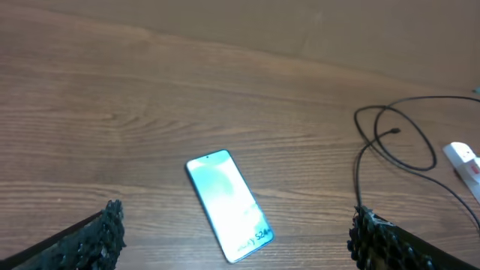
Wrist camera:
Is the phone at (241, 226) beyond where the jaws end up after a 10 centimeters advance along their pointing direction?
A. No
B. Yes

B

